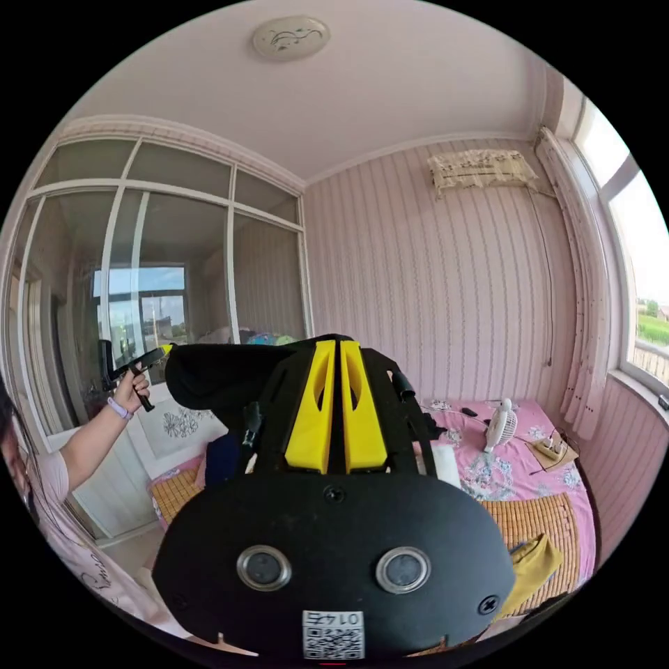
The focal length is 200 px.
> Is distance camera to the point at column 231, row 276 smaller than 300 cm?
yes
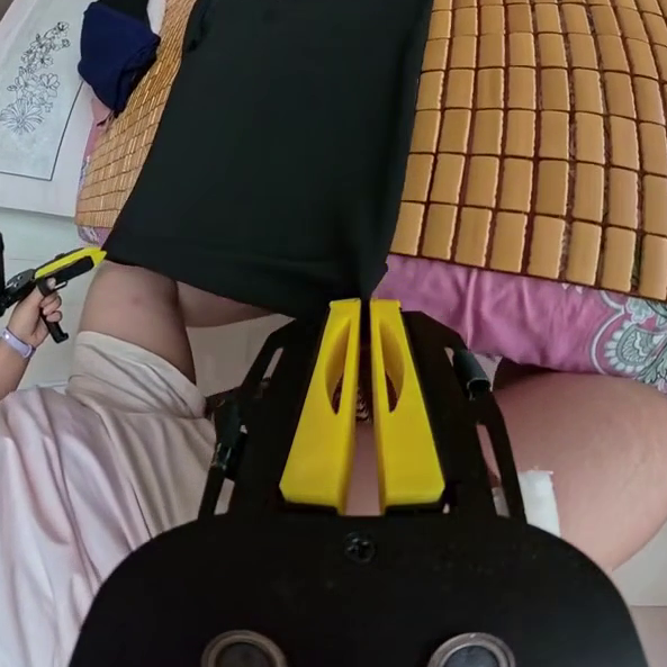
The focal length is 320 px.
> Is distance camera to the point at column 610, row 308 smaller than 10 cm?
no
